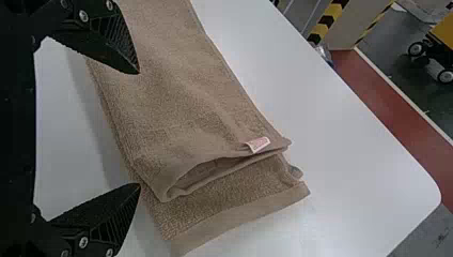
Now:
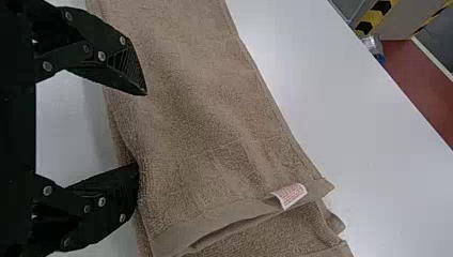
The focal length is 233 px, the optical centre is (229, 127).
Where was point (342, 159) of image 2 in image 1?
[298, 129]
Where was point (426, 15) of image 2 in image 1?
[362, 28]
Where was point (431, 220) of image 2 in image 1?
[368, 170]
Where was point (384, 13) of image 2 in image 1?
[328, 26]
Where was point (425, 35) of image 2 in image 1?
[364, 46]
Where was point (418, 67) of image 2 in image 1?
[361, 73]
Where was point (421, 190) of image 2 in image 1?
[360, 150]
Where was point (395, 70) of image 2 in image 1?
[344, 75]
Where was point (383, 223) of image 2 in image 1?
[333, 174]
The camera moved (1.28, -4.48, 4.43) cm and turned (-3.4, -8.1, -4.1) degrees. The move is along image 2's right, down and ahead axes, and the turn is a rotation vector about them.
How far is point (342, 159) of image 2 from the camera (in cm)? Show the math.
In image 1: (298, 129)
Lens distortion: small
Without the rotation = (298, 129) rotated by (3.4, 8.1, 4.1) degrees = (336, 121)
Parallax in y = 121 - 159 = -38 px
Pixels from centre = 121 - 127 = -6 px
Depth = (focal length * move down - pixels from centre * move ahead) / parallax = (233 * (-4.48) - (-6) * 4.43) / (-38) = (-1043.84 - (-26.58)) / (-38) = -1017.26 / (-38) = 26.8 cm
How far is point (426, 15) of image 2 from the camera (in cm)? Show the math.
In image 1: (362, 28)
Lens distortion: small
Without the rotation = (362, 28) rotated by (3.4, 8.1, 4.1) degrees = (423, 12)
Parallax in x = 423 - 426 = -3 px, too small to triangulate
Estimated depth ~ 212.4 cm
